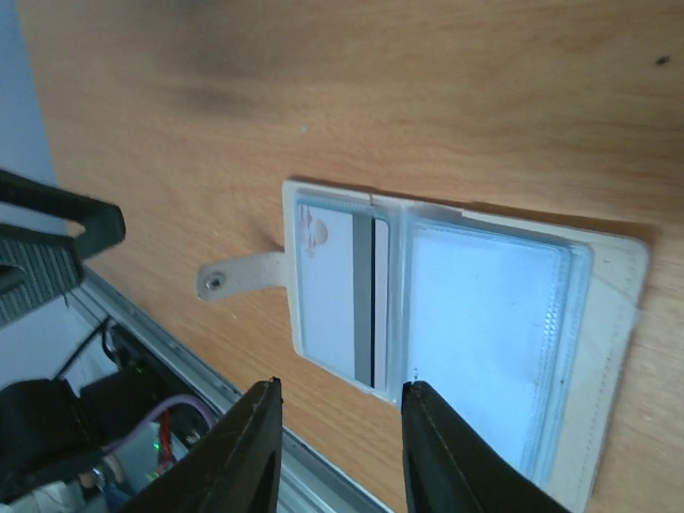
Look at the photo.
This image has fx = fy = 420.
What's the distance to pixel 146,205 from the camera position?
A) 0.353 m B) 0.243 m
A

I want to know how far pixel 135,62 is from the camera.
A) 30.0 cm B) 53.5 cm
A

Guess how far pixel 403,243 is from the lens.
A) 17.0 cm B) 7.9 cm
A

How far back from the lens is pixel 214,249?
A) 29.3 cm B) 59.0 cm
A

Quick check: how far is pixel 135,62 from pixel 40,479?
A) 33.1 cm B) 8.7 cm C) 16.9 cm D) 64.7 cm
A

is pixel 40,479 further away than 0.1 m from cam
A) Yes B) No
A

